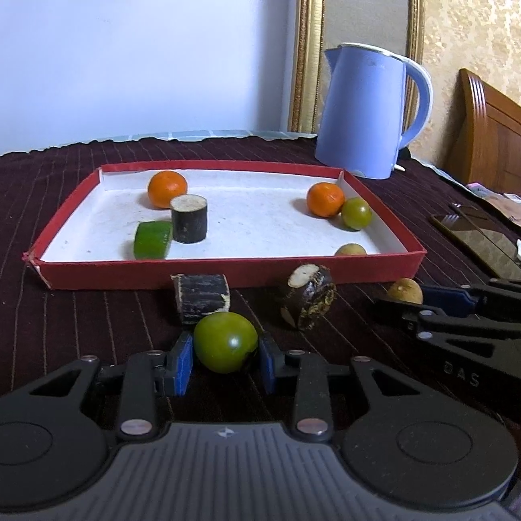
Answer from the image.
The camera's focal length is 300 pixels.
Would the lens need a shorter focus distance for the round orange tangerine at (x=166, y=185) than for the green fruit at (x=224, y=337)?
=> no
If a portrait-mode effect kept the foreground crisp and blurred the background, which of the green fruit at (x=224, y=337) or the round orange tangerine at (x=166, y=185) would end up blurrier?
=> the round orange tangerine
If the robot grabbed at the view's centre and missed the round orange tangerine at (x=166, y=185), which way should the next attempt move, left or right?
=> left
If the photo were flipped upside down, which of the round orange tangerine at (x=166, y=185) or the green fruit at (x=224, y=337) would end up nearer the bottom edge?
=> the round orange tangerine
Which side should I shove the tall lavender-blue electric kettle at (x=360, y=138) from, left or right, so it slides out of the frame across the more distant side edge?
=> right
